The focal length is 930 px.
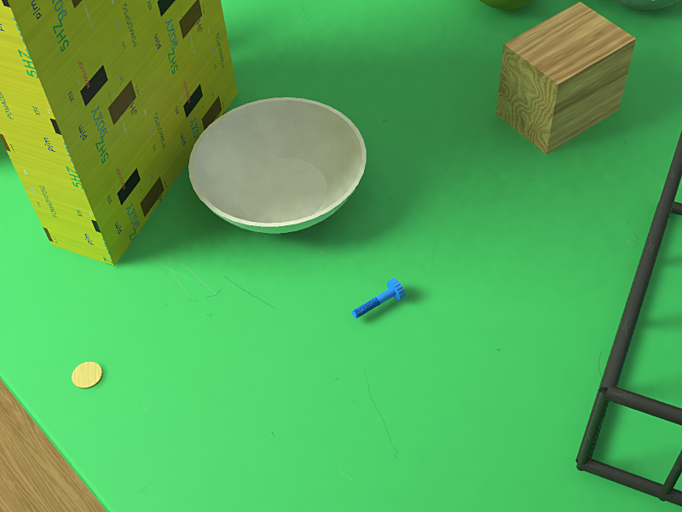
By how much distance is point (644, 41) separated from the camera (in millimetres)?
739

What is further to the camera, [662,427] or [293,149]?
[293,149]

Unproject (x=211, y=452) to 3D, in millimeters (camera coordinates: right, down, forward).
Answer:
(-75, 114, 538)

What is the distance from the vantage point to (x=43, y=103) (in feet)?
1.682

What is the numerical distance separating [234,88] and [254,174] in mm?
89

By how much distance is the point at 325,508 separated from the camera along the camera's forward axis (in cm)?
51.4

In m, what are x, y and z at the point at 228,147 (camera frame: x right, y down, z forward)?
(-0.081, -0.077, 0.663)

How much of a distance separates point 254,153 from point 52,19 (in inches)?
8.18

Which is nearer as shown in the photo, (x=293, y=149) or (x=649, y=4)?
(x=293, y=149)

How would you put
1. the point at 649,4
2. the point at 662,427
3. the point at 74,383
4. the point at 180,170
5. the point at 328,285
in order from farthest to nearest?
the point at 649,4, the point at 180,170, the point at 328,285, the point at 74,383, the point at 662,427

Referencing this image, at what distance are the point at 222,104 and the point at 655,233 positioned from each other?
0.344 metres

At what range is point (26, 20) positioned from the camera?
47.3 cm

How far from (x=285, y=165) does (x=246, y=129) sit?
0.123 ft

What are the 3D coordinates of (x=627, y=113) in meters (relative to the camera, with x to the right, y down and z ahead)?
(0.212, -0.106, 0.691)

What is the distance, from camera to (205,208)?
654 millimetres

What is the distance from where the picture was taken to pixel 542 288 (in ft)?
1.958

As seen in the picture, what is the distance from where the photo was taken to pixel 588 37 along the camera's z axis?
0.644 m

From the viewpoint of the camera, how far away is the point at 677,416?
44.1 centimetres

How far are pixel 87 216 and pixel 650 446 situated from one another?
36.6 cm

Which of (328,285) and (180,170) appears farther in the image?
(180,170)

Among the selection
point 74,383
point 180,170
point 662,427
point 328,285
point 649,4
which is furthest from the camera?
point 649,4

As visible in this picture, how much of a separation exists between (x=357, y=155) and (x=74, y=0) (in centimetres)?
21.6

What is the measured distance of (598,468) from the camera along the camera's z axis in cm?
51.0
